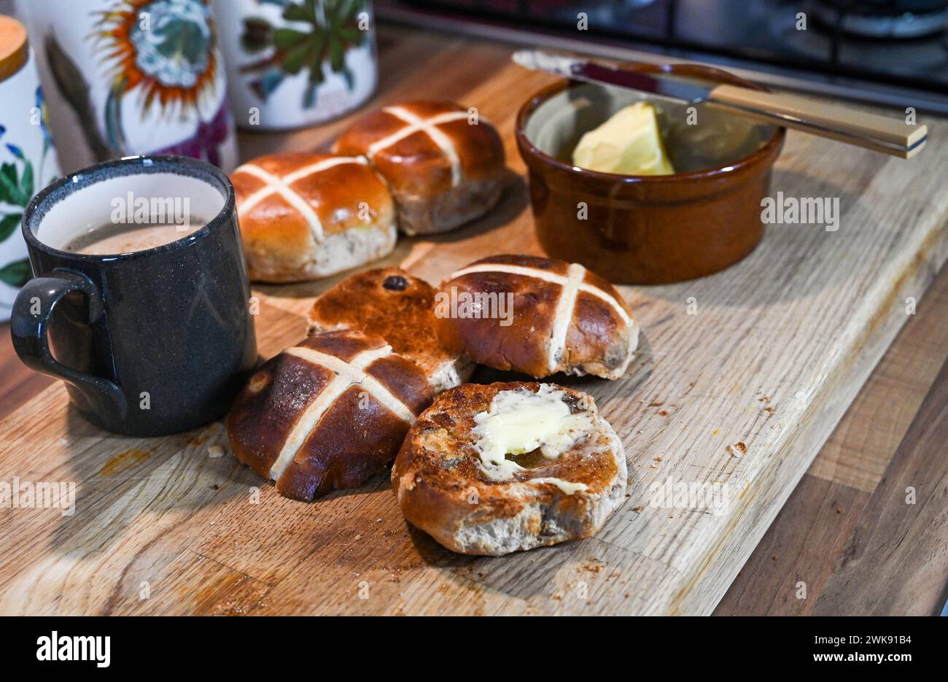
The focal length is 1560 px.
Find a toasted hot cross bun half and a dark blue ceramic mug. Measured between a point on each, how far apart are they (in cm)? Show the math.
Toasted hot cross bun half: at (507, 483), depth ≈ 55.0 cm
Dark blue ceramic mug: at (139, 297), depth ≈ 57.3 cm
Offset in the image plane ≈ 15.0 cm
Depth offset = 57.3 - 55.0 = 2.3 cm
Straight-line distance = sqrt(offset in the image plane^2 + depth offset^2) = sqrt(15.0^2 + 2.3^2) = 15.2 cm
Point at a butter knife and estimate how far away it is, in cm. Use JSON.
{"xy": [743, 103], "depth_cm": 66.7}
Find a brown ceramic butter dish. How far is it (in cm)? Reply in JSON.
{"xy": [647, 205], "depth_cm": 65.3}
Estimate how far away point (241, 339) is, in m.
0.61
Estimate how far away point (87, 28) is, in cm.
69.6
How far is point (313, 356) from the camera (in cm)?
60.1
